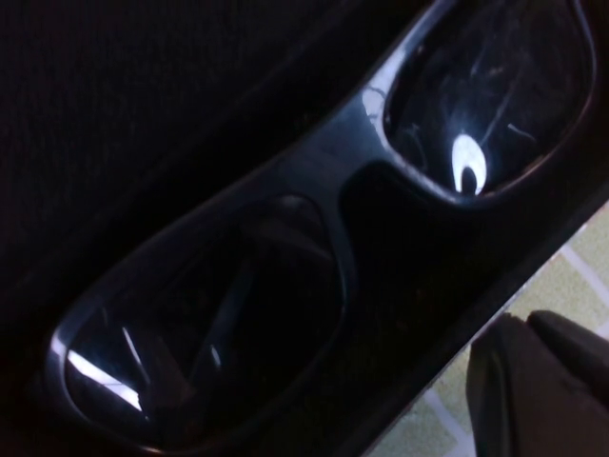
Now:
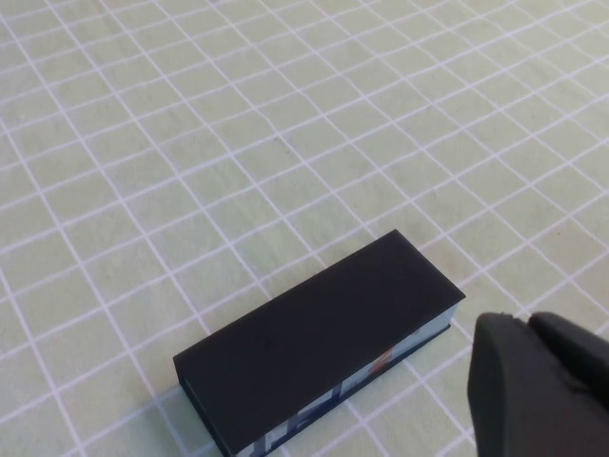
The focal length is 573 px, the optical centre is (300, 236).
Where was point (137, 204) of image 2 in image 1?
out of view
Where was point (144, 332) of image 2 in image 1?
out of view
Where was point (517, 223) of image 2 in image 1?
out of view
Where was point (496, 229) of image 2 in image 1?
out of view
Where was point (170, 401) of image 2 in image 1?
out of view
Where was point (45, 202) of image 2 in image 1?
out of view
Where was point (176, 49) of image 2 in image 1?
out of view
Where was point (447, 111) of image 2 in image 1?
out of view
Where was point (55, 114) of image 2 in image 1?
out of view
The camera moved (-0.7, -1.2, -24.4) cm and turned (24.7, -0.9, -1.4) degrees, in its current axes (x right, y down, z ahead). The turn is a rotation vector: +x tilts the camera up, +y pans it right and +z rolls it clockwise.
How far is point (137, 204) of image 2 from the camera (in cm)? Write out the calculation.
In image 1: out of view, so can't triangulate
Estimated depth: about 43.8 cm
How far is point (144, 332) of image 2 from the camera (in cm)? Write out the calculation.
In image 1: out of view, so can't triangulate
Estimated depth: about 37.4 cm
